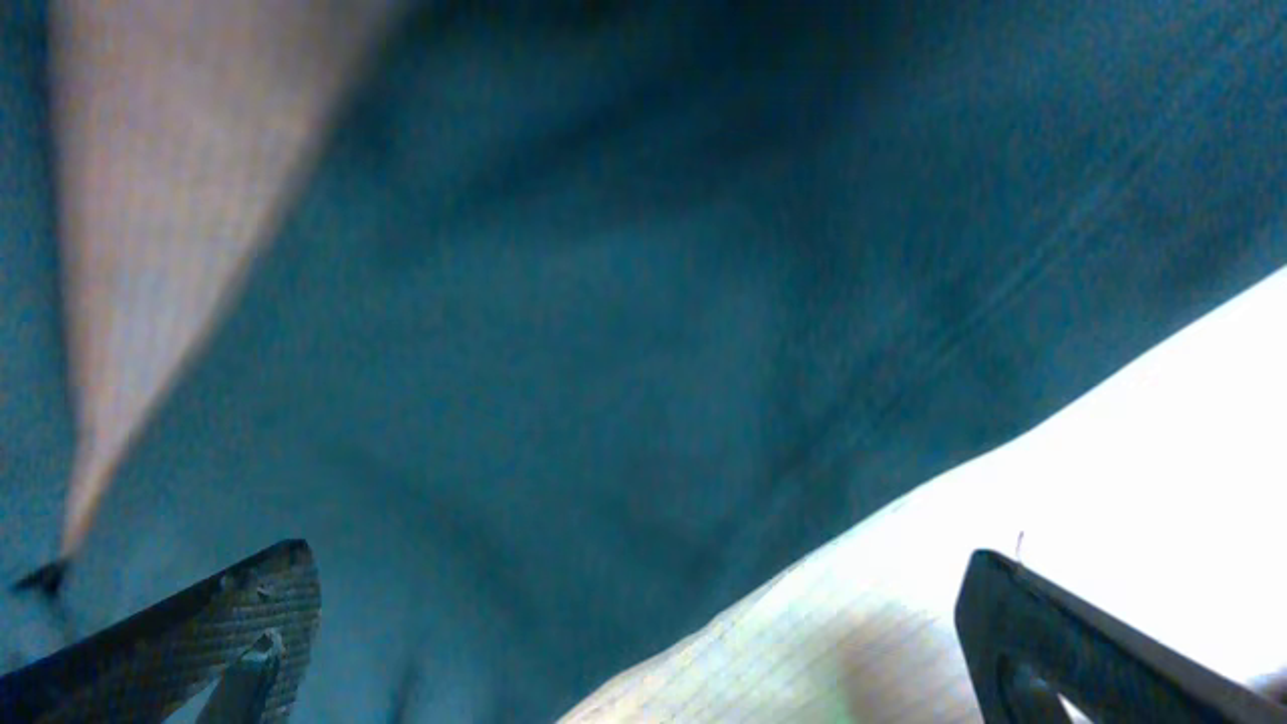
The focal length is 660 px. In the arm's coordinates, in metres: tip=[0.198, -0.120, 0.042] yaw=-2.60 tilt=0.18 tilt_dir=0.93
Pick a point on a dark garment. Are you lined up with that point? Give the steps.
Dark garment: at (712, 258)
Spot straight below the gripper: (682, 396)
Gap right in the image ≈ 0.004 m
Gap up in the image ≈ 0.032 m
Image right, in the arm's axes = (cos(yaw), sin(yaw)) = (cos(-2.60), sin(-2.60)) = (-0.857, -0.516)
Image up, in the arm's axes = (-sin(yaw), cos(yaw)) = (0.516, -0.857)
Move = gap right × image right + gap up × image up = 0.004 × (-0.857, -0.516) + 0.032 × (0.516, -0.857) = (0.013, -0.029) m
Goal = tip + move = (0.198, -0.120) + (0.013, -0.029) = (0.211, -0.149) m
Distance to move = √(0.013² + (-0.029)²) = 0.032 m
Lined up (within 0.02 m)? 0.032 ≥ 0.02, so no
